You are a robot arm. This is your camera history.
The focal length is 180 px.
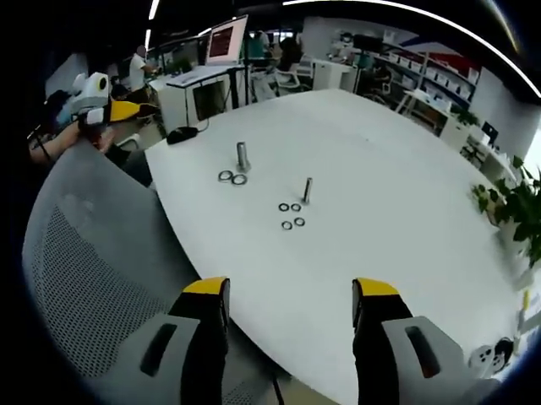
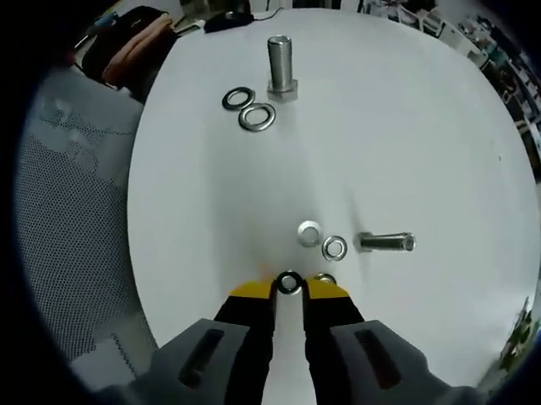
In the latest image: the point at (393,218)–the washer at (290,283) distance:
10 centimetres
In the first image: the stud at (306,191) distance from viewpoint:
31 centimetres
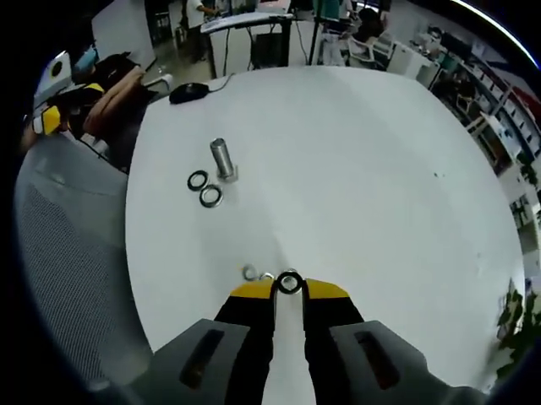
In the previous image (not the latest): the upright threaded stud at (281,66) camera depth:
12 centimetres
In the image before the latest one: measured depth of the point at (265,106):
16 centimetres
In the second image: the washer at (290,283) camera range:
12 centimetres
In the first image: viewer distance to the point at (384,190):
38 centimetres
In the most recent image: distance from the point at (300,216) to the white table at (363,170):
14 centimetres
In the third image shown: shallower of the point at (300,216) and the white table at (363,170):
the point at (300,216)
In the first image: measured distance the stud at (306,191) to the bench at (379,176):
23 centimetres
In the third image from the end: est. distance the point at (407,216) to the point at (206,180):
46 centimetres
